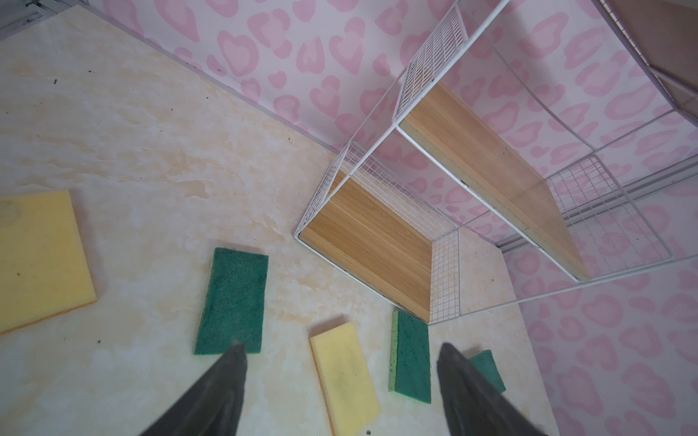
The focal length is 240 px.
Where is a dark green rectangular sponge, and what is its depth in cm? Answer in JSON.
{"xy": [233, 306], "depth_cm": 29.0}
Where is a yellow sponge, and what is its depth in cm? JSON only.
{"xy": [54, 273], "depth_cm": 22.7}
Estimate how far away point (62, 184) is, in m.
0.274
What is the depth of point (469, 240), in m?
0.714
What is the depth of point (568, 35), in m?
0.397
